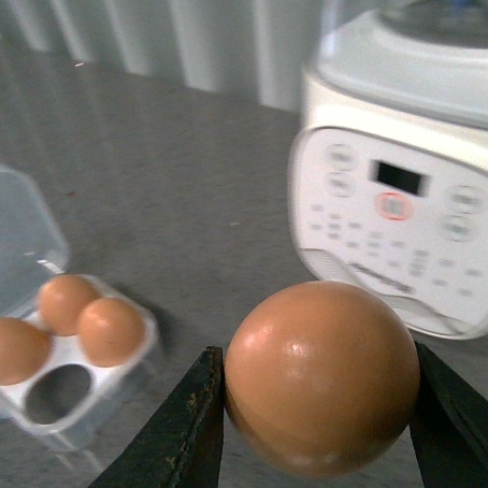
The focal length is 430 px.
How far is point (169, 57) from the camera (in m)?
0.68
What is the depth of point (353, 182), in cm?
25.0
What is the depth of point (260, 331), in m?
0.09
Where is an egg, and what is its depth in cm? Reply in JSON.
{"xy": [324, 370], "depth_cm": 8.1}
